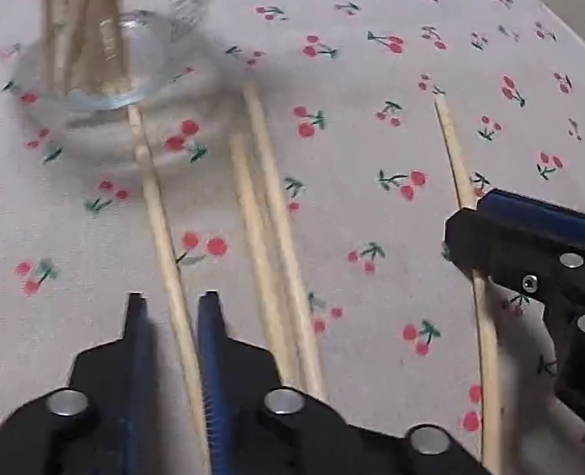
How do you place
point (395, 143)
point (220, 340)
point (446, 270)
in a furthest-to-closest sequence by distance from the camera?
1. point (395, 143)
2. point (446, 270)
3. point (220, 340)

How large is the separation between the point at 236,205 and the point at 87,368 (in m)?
0.072

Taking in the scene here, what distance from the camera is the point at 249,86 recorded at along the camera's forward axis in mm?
171

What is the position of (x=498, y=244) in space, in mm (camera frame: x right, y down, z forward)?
(61, 3, 133)

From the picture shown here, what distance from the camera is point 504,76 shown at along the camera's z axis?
0.687 feet

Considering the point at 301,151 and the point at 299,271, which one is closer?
the point at 299,271

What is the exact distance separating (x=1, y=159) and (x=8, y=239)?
0.102 feet

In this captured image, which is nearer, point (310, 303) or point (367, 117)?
point (310, 303)

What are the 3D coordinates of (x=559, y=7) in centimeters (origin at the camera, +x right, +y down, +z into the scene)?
(53.6, -39.7, 73.6)

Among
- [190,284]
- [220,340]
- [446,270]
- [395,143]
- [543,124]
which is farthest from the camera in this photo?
[543,124]

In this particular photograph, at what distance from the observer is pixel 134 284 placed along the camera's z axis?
12.6 centimetres

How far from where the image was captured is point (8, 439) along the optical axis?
0.062 metres

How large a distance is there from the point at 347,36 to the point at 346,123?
5.2cm

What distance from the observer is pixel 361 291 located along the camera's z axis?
5.53 inches

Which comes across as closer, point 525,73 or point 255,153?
point 255,153

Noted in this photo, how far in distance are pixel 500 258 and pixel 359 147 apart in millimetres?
64

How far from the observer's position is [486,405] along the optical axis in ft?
0.429

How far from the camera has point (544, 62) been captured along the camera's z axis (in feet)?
0.735

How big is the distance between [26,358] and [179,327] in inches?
1.63

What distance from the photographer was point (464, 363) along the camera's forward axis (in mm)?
136

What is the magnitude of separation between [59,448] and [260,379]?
41 mm

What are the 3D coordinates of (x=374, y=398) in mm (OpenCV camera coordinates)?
(24, 43, 126)

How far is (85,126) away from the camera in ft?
0.484
